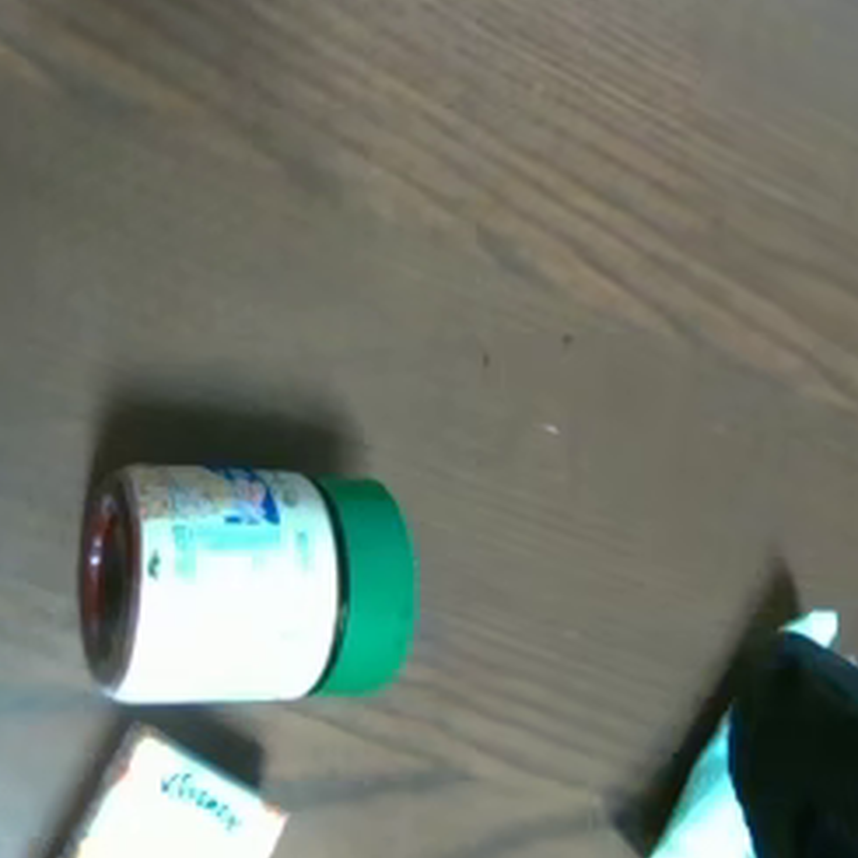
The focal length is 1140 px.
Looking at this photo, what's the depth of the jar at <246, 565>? Roughly 30.9 centimeters.
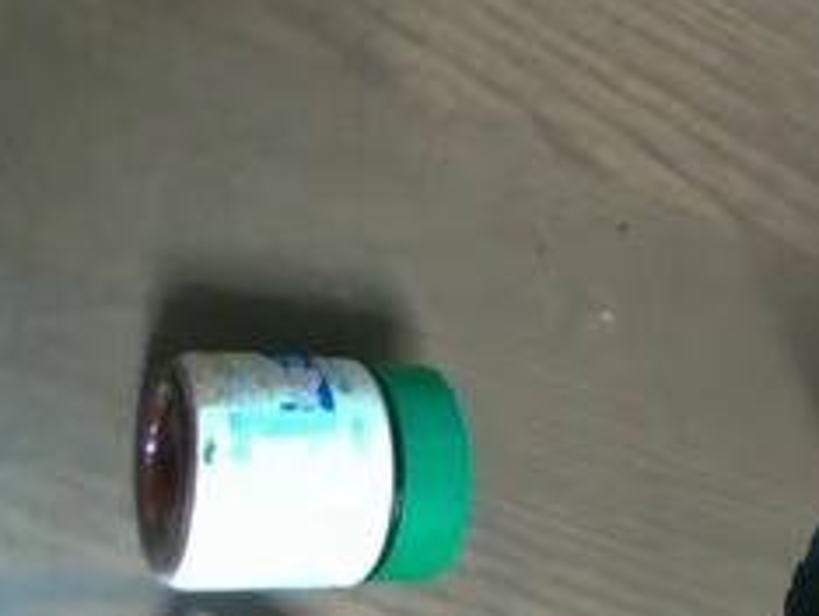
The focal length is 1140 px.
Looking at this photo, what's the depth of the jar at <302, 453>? Roughly 30.9 centimeters.
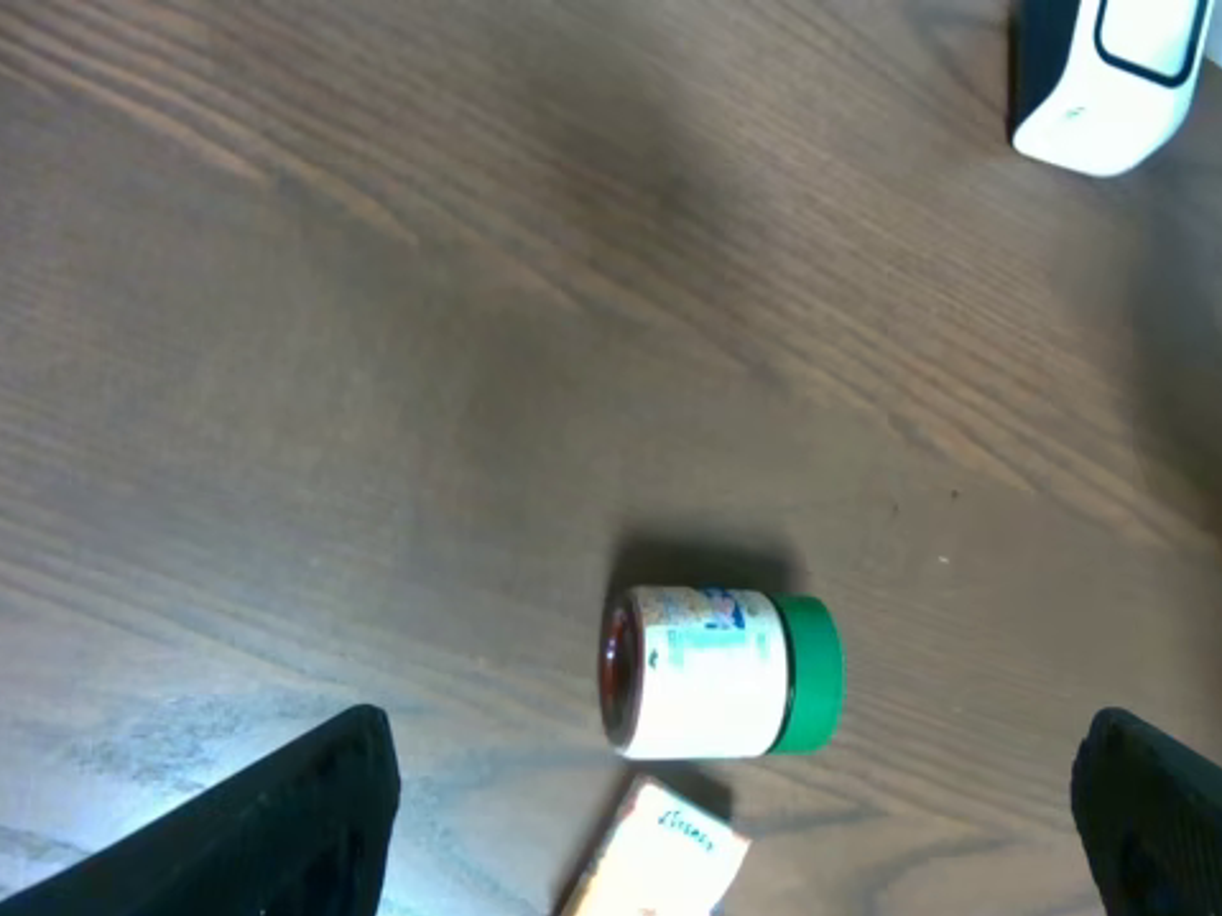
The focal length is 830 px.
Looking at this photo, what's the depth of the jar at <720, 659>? Roughly 30.8 centimeters.
